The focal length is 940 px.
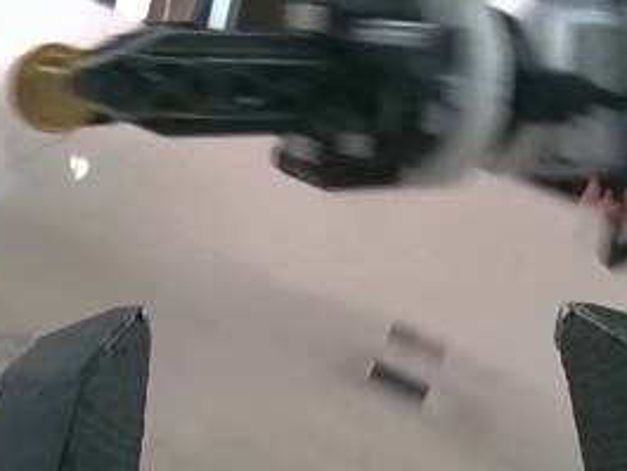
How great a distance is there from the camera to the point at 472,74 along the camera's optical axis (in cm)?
28.3

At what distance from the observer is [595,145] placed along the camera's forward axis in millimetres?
311

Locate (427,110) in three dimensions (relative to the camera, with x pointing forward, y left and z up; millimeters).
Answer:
(287, -34, 38)

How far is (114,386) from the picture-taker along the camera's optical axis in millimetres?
83

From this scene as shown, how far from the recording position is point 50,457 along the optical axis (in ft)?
0.22

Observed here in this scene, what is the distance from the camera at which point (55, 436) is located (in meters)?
0.07

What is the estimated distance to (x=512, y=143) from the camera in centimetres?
30.3

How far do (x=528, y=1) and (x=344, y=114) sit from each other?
7.2 centimetres

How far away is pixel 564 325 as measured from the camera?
0.350 ft

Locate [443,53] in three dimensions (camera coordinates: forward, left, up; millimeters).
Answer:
(282, -38, 54)

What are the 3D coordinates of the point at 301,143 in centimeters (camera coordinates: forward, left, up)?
(29.5, 0.4, 2.9)

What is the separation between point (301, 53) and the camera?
28.2cm

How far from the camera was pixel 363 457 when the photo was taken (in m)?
0.36
